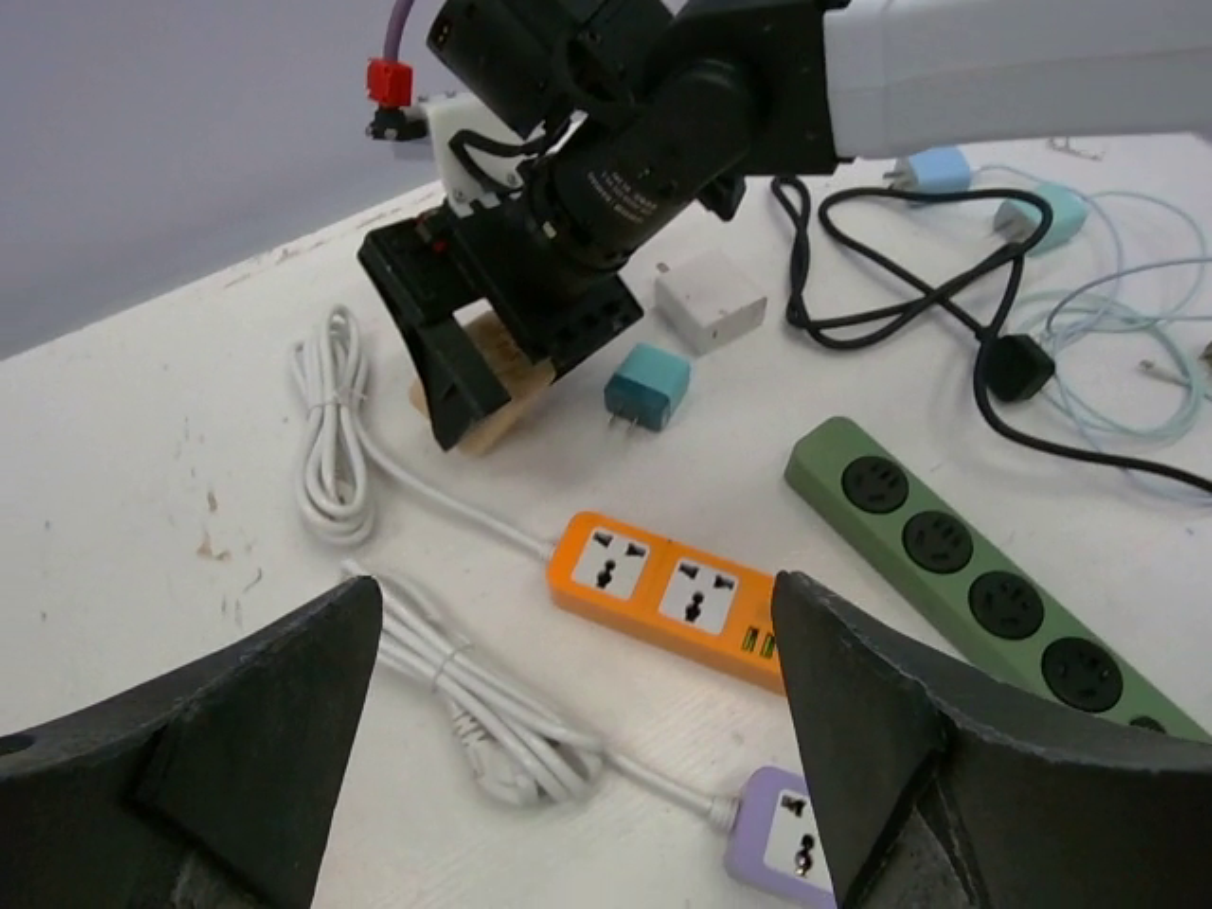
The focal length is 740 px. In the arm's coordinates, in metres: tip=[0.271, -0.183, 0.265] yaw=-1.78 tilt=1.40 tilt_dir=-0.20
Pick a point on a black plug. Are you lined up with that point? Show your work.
Black plug: pixel (1019, 368)
Where the gripper would land if lowered vertically: (629, 781)
Offset right in the image ≈ 0.245 m
Offset up in the image ≈ 0.228 m
Image right, in the arm's axes = (cos(yaw), sin(yaw)) = (cos(-1.78), sin(-1.78)) = (-0.208, -0.978)
Image up, in the arm's axes = (-sin(yaw), cos(yaw)) = (0.978, -0.208)
Move = offset right · image right + offset up · image up = 0.245 · (-0.208, -0.978) + 0.228 · (0.978, -0.208) = (0.172, -0.287) m
Goal = tip + move = (0.271, -0.183) + (0.172, -0.287) = (0.443, -0.470) m
Distance to move = √(0.172² + (-0.287)²) = 0.335 m
Lined up (within 0.02 m)? 0.335 ≥ 0.02, so no
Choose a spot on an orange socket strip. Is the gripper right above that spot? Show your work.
Orange socket strip: pixel (678, 597)
Where the gripper would land if lowered vertically: (629, 781)
Offset right in the image ≈ 0.027 m
Offset up in the image ≈ 0.083 m
Image right, in the arm's axes = (cos(yaw), sin(yaw)) = (cos(-1.78), sin(-1.78)) = (-0.208, -0.978)
Image up, in the arm's axes = (-sin(yaw), cos(yaw)) = (0.978, -0.208)
Move = offset right · image right + offset up · image up = 0.027 · (-0.208, -0.978) + 0.083 · (0.978, -0.208) = (0.076, -0.044) m
Goal = tip + move = (0.271, -0.183) + (0.076, -0.044) = (0.347, -0.227) m
Distance to move = √(0.076² + (-0.044)²) = 0.088 m
Lined up (within 0.02 m)? 0.088 ≥ 0.02, so no
